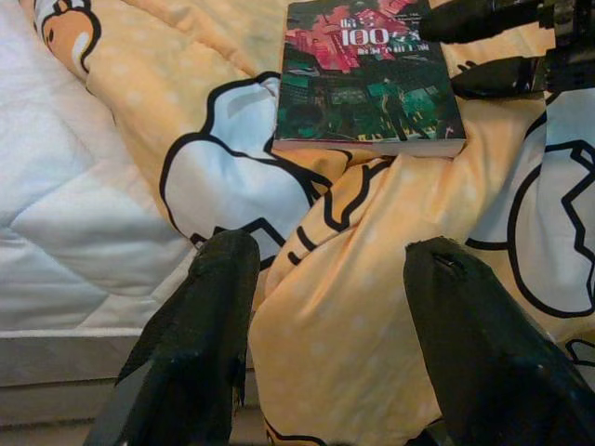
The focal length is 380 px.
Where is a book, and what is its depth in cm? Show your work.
Position in the image: (366, 85)
Edge pixels: (282, 73), (448, 78)
Size in pixels = √((448 − 282)² + (78 − 73)²) = 166 px
True size ≈ 12.9 cm
Depth = focal length × true size ÷ size in pixels = 380 × 12.9 ÷ 166 = 29.5 cm
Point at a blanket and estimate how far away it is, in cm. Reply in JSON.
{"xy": [184, 70], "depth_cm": 26.4}
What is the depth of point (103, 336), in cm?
33.6
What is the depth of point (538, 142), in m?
0.267
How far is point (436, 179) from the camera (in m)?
0.246
